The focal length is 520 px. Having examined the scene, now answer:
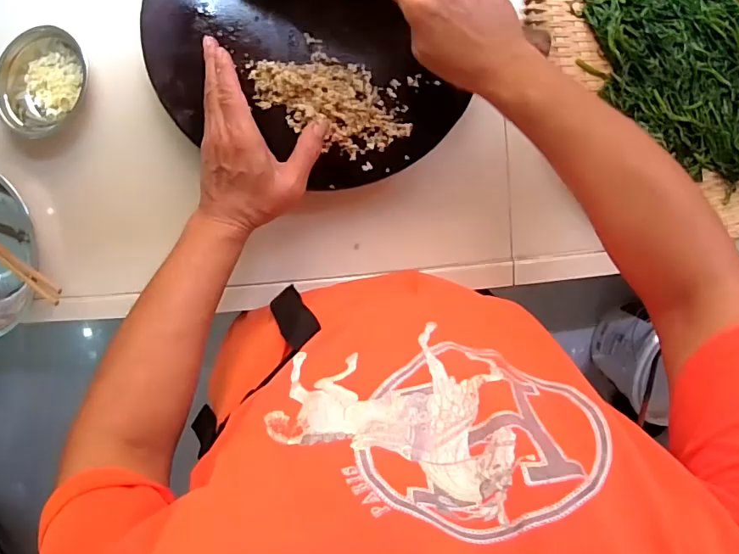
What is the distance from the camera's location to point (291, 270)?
1.917 feet

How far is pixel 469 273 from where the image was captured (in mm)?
600

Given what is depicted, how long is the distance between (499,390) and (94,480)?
0.273 m

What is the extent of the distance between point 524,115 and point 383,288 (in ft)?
0.598

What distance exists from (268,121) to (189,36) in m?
0.124

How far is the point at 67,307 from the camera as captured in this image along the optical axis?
561 mm

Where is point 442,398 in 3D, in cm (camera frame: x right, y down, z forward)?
(4.5, 7.3, 30.7)

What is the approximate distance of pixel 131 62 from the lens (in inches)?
21.07

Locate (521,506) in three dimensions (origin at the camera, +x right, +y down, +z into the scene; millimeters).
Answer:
(73, 106, 220)

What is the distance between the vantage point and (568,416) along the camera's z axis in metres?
0.280

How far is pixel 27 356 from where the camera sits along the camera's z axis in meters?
1.371

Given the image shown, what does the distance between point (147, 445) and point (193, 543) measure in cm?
17.1

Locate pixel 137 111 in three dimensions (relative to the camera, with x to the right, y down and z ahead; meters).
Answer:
(-0.270, -0.194, 0.549)

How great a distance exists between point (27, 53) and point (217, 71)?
1.012ft

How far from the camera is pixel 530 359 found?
358 mm

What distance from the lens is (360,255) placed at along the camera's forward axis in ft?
1.929

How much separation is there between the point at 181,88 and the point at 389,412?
0.383 meters

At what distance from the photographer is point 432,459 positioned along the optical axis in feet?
0.883
